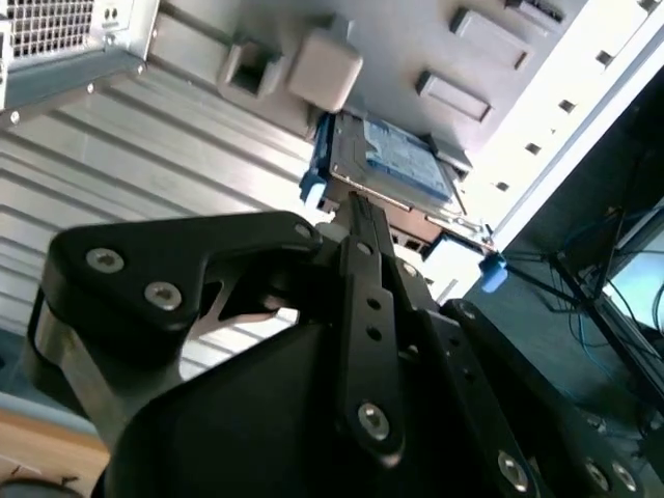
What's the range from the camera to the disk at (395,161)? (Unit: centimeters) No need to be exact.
The z-distance from the camera to the disk at (395,161) is 25 cm.
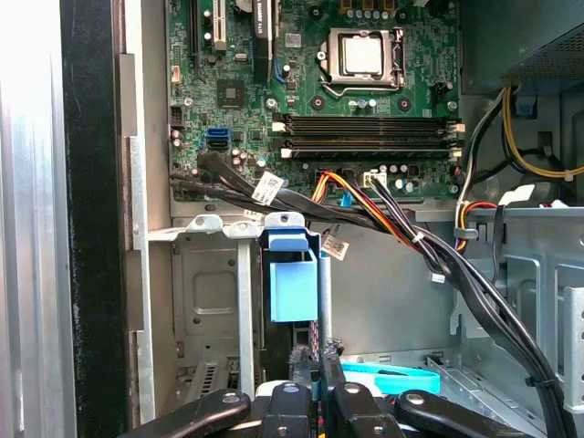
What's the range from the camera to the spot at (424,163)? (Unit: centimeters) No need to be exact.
The z-distance from the camera to the spot at (424,163) is 31 cm.
